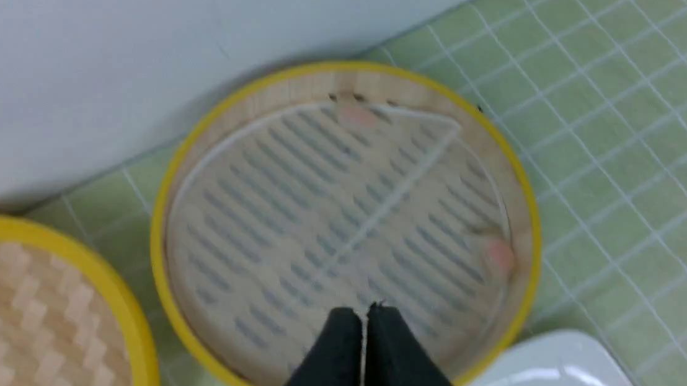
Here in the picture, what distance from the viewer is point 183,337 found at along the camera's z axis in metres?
0.324

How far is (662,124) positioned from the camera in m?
0.496

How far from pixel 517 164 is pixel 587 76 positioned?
0.551 feet

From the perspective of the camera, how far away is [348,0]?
0.378 m

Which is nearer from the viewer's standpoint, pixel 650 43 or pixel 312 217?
pixel 312 217

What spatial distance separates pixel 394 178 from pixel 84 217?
0.754 feet

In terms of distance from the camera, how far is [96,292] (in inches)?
13.49

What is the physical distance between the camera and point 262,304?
37.2 centimetres

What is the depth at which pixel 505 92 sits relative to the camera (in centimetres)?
48.9

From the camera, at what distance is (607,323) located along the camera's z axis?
426 mm

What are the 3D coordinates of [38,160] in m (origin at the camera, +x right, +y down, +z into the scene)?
(-0.193, -0.020, 0.360)

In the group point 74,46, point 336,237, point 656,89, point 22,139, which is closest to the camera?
point 74,46

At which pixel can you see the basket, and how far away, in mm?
(160, 233), 358 mm

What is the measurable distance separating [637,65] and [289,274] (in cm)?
37.7

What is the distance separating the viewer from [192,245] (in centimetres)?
37.3

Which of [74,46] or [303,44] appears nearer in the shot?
[74,46]

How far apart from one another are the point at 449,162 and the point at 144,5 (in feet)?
0.782

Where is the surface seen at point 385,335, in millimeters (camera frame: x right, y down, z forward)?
(7, 25, 99)
